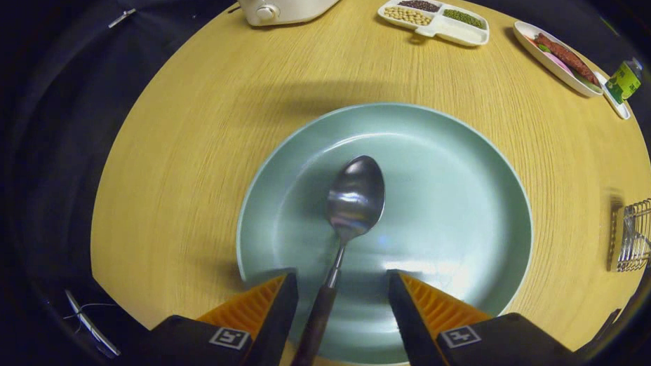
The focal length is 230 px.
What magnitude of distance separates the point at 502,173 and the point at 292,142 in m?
0.157

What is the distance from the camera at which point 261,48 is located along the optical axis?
26.0 cm

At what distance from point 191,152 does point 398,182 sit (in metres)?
0.207

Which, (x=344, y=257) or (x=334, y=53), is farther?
(x=334, y=53)

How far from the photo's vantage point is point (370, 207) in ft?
0.503

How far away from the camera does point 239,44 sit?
0.279 m

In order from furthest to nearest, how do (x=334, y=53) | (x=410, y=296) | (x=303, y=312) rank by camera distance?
(x=334, y=53), (x=303, y=312), (x=410, y=296)

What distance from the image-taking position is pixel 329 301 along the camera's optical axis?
0.124 m

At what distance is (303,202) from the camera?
0.166 m

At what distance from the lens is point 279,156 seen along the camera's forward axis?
0.159 m

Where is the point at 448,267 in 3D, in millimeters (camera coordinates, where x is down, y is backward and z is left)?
(69, -135, -86)

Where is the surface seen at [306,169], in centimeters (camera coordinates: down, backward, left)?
(-1.2, -17.2, 1.4)

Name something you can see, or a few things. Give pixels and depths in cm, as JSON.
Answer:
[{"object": "wooden table", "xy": [186, 138], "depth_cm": 22.4}]

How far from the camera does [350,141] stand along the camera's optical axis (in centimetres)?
17.3

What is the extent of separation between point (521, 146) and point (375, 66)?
6.88 inches

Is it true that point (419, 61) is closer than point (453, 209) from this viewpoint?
No

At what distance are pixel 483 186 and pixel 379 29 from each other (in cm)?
26.2

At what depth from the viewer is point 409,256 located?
0.473 ft
